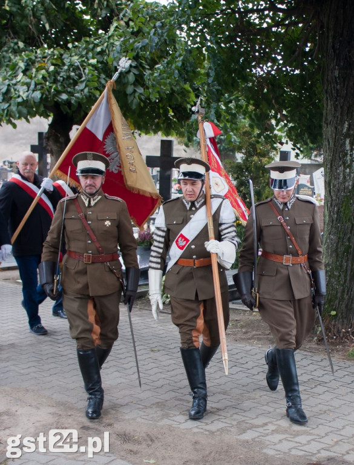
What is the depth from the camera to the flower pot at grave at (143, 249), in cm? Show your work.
Edge pixels: (137, 249), (150, 249)
Actual span across the view ≈ 24.0 cm
Apparent span = 150 − 137 = 13 px
Focal length ≈ 600 px
Depth = focal length × actual span ÷ apparent span = 600 × 24.0 ÷ 13 = 1107.7 cm
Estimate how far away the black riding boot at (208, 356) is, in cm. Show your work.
Edge pixels: (217, 346), (204, 368)
Actual span across the view ≈ 21.2 cm
Apparent span = √((217 − 204)² + (368 − 346)²) = 26 px
Depth = focal length × actual span ÷ apparent span = 600 × 21.2 ÷ 26 = 489.2 cm
